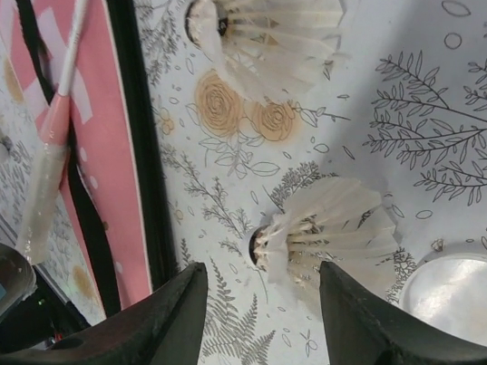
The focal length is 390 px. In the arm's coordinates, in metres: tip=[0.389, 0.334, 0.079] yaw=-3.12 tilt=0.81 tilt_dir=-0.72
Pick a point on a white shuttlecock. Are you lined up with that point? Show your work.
White shuttlecock: pixel (330, 237)
Going straight down, the gripper lands at: (342, 218)
Error right in the image ≈ -0.005 m
Error up in the image ≈ -0.012 m
Image right, in the arm's axes = (cos(yaw), sin(yaw)) = (cos(-3.12), sin(-3.12)) = (-1.000, -0.022)
Image up, in the arm's axes = (-sin(yaw), cos(yaw)) = (0.022, -1.000)
Move = error right * image right + error up * image up = -0.005 * (-1.000, -0.022) + (-0.012) * (0.022, -1.000) = (0.005, 0.012) m
Target = tip + move = (0.389, 0.334) + (0.005, 0.012) = (0.394, 0.346) m
Distance to move = sqrt(0.005^2 + 0.012^2) = 0.013 m
Lined up (within 0.02 m)? 0.013 < 0.02, so yes
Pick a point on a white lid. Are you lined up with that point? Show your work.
White lid: pixel (480, 301)
Going straight down, the gripper lands at: (342, 218)
Error right in the image ≈ 0.066 m
Error up in the image ≈ -0.027 m
Image right, in the arm's axes = (cos(yaw), sin(yaw)) = (cos(-3.12), sin(-3.12)) = (-1.000, -0.022)
Image up, in the arm's axes = (-sin(yaw), cos(yaw)) = (0.022, -1.000)
Move = error right * image right + error up * image up = 0.066 * (-1.000, -0.022) + (-0.027) * (0.022, -1.000) = (-0.067, 0.026) m
Target = tip + move = (0.389, 0.334) + (-0.067, 0.026) = (0.322, 0.360) m
Distance to move = sqrt((-0.067)^2 + 0.026^2) = 0.072 m
Lined up (within 0.02 m)? 0.072 >= 0.02, so no
